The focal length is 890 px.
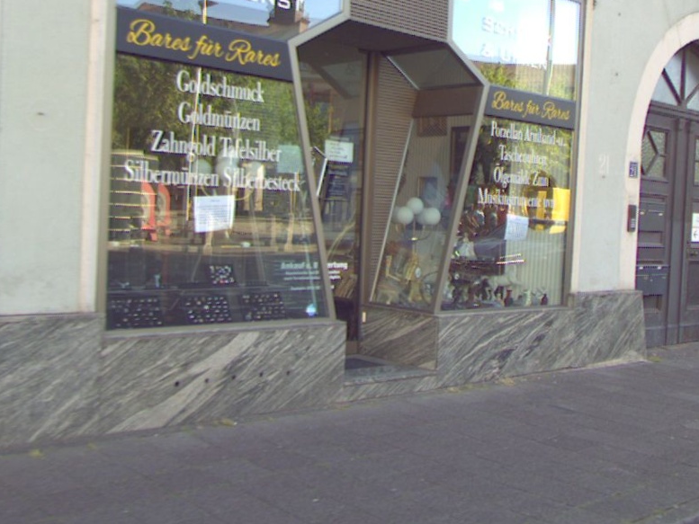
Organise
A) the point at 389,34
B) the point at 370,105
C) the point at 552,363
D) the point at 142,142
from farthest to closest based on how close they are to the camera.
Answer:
the point at 142,142
the point at 552,363
the point at 370,105
the point at 389,34

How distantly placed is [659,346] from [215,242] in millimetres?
5404

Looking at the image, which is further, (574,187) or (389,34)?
(574,187)

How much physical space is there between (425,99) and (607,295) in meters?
2.54

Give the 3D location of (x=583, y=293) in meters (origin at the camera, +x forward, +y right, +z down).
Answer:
(8.06, 2.10, 0.27)

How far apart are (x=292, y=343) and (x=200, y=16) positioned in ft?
6.77

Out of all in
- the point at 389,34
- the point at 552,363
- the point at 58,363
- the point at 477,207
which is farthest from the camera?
the point at 477,207

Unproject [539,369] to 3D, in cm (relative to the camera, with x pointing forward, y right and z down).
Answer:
(765, 161, 88)

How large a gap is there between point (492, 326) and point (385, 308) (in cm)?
87

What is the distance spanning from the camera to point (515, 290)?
338 inches

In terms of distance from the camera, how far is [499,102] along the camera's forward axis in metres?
7.22

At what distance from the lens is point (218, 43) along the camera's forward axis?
5361 mm

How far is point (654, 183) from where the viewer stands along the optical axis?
946 centimetres

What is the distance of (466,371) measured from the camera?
22.9 feet

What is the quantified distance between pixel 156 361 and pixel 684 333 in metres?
6.85

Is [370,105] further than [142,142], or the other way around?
[142,142]

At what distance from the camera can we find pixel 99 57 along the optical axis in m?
4.84

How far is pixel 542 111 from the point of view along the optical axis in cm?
765

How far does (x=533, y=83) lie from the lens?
8400mm

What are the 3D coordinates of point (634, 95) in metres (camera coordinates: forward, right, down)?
(8.58, 2.73, -1.54)

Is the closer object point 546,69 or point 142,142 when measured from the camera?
point 546,69

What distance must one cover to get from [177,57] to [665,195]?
6.24 metres

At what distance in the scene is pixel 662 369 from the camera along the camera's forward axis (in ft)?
27.2
